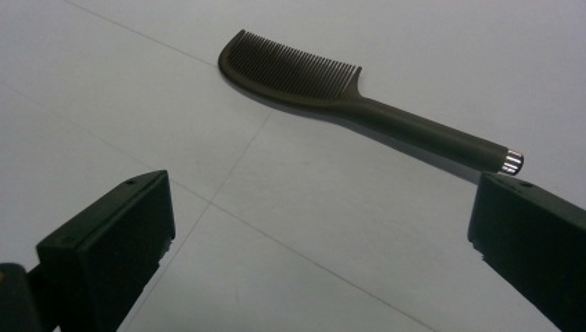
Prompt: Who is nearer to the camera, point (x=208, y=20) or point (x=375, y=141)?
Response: Point (x=375, y=141).

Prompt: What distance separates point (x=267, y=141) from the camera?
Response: About 20.8 centimetres.

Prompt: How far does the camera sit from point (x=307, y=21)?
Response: About 24.8 centimetres.

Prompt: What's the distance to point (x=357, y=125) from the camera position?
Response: About 20.9 centimetres.

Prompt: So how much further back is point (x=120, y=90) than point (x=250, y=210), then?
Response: About 4.1 centimetres.

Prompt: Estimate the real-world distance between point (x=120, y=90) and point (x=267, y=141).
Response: About 12.5 centimetres.

